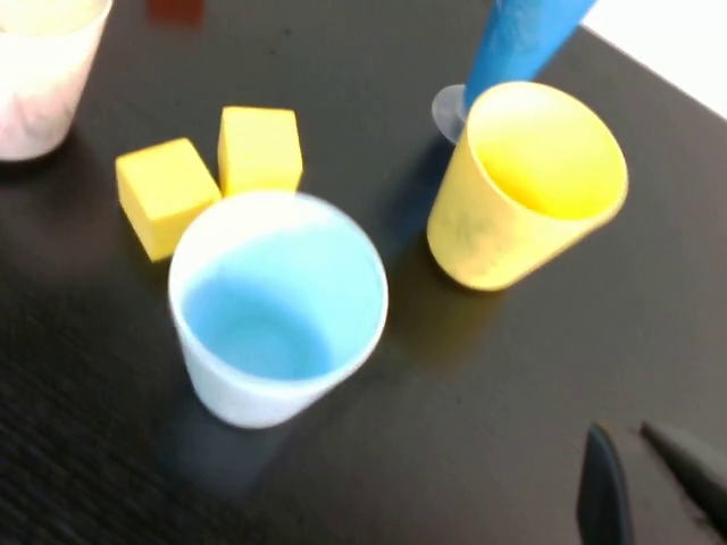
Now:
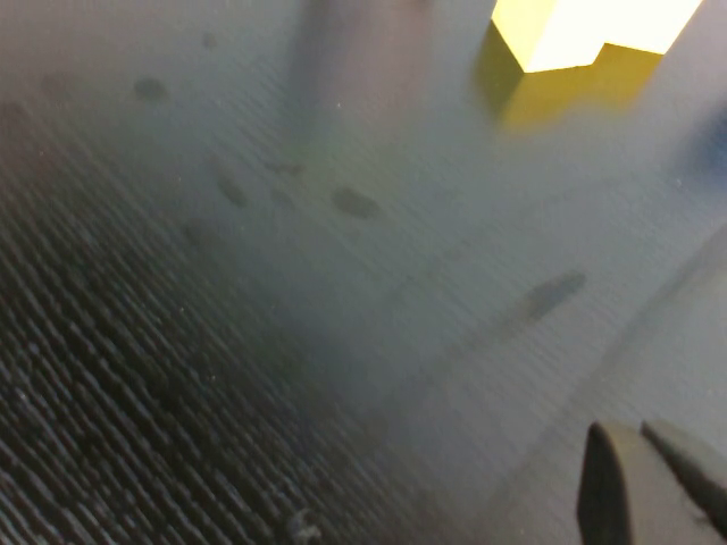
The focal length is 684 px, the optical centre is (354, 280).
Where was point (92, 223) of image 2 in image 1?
out of view
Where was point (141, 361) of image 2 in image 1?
out of view
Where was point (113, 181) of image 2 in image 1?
out of view
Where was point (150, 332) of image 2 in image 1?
out of view
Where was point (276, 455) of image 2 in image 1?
out of view
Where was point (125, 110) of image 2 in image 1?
out of view
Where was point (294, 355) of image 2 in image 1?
out of view
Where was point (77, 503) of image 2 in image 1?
out of view
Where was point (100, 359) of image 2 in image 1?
out of view
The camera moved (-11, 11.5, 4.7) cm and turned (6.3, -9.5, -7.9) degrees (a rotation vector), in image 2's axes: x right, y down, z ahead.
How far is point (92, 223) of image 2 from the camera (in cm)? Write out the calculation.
Match in image 1: out of view, so can't triangulate
Depth ≈ 20.6 cm
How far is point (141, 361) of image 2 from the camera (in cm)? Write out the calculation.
Match in image 1: out of view, so can't triangulate
Depth ≈ 18.8 cm
